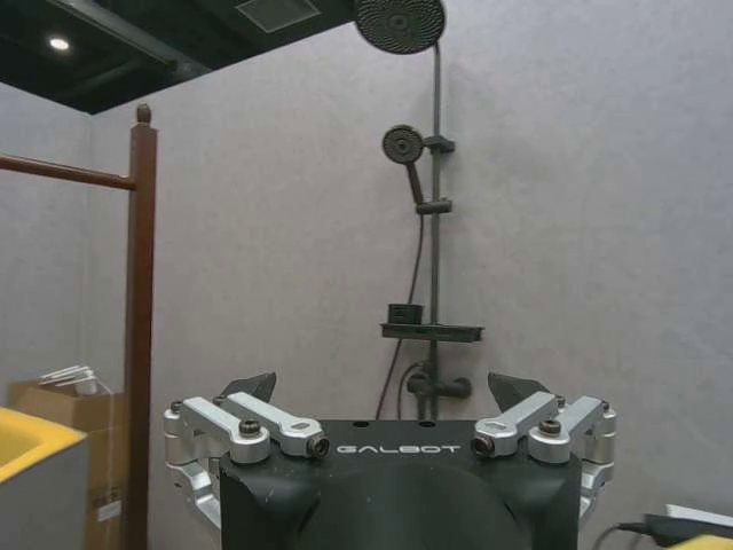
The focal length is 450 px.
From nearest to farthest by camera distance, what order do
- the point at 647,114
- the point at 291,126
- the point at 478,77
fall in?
the point at 647,114 → the point at 478,77 → the point at 291,126

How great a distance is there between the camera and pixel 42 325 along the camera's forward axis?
2.024 metres

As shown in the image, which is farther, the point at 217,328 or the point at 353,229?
the point at 217,328

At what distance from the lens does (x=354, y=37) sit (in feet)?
5.204

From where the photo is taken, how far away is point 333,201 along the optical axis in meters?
1.600

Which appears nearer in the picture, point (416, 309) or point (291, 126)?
point (416, 309)

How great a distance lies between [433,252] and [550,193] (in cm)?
35.9

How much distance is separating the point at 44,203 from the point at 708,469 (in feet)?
8.497

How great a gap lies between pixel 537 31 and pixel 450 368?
100.3cm

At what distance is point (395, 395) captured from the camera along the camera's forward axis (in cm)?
142.6

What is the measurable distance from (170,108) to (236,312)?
1.082 meters

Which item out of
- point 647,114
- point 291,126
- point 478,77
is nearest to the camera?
point 647,114

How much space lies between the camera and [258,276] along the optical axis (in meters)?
1.770

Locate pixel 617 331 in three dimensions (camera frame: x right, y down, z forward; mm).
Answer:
(645, 136, 1126)

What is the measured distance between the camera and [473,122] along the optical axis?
1.351 meters

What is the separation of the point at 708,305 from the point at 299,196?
4.198 feet

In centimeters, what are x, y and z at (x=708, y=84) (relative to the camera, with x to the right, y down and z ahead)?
(82.1, -46.0, 105.9)

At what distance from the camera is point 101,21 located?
13.327 ft

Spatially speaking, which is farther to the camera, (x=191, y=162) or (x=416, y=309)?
(x=191, y=162)

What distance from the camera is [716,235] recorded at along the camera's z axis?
1.036 metres

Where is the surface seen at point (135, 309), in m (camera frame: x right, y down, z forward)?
(-0.410, 0.058, 0.811)

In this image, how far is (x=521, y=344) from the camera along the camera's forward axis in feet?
4.084

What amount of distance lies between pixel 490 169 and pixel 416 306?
18.07 inches
